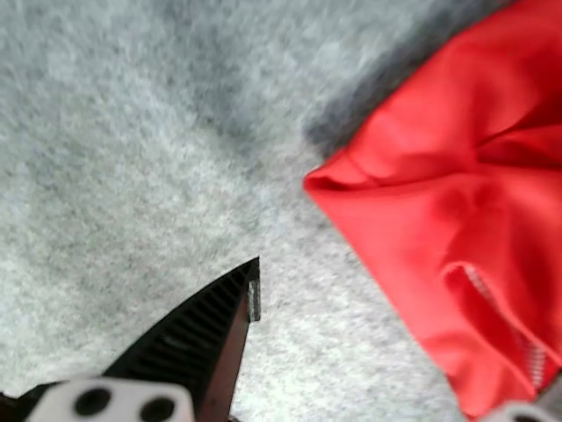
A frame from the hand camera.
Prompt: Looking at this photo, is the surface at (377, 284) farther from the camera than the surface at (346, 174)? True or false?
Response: true

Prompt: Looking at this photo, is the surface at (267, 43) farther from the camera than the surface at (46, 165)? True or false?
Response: false

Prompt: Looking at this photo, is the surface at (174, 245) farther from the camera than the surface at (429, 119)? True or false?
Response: true

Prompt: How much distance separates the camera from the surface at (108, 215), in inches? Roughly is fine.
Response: about 6 inches

